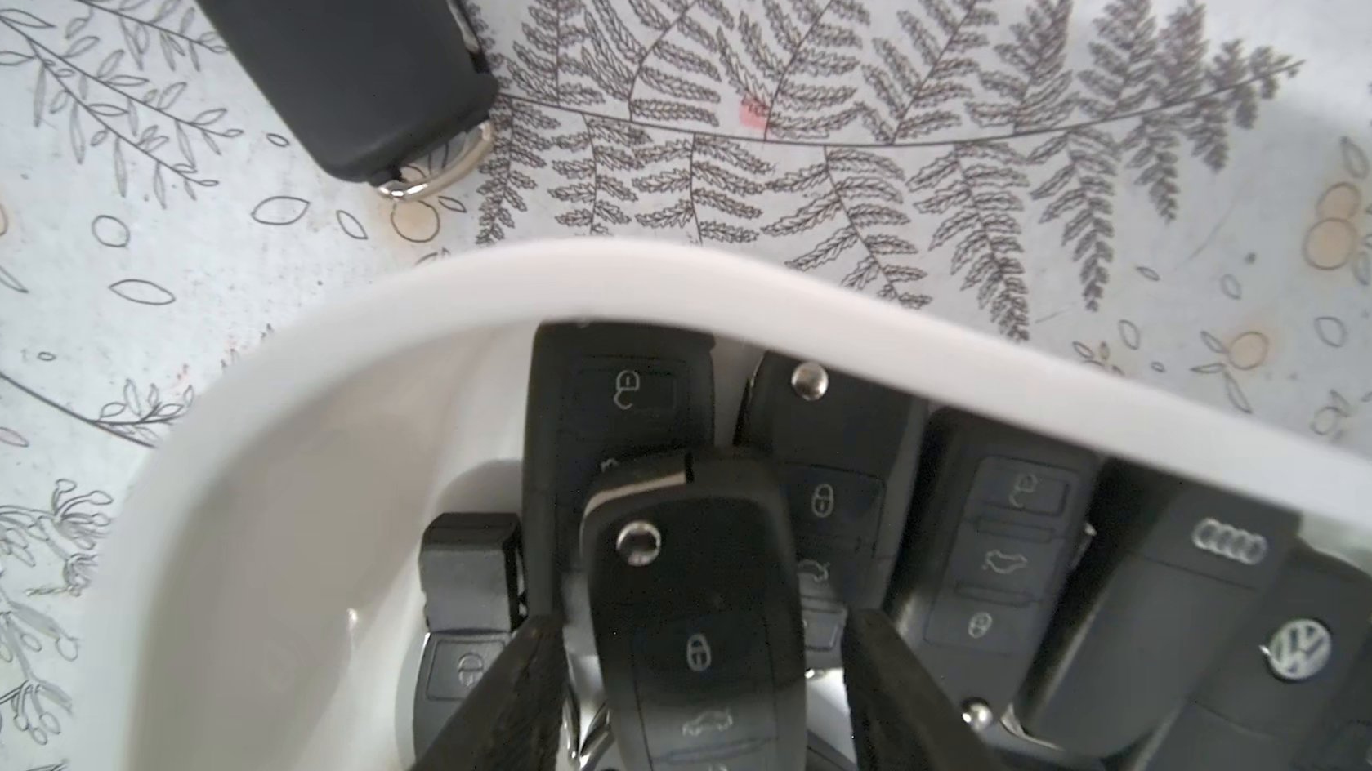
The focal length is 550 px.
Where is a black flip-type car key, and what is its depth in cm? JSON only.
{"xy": [689, 550], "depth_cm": 8.5}
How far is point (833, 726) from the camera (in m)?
0.077
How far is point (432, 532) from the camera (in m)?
0.106
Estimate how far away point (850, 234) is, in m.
0.108
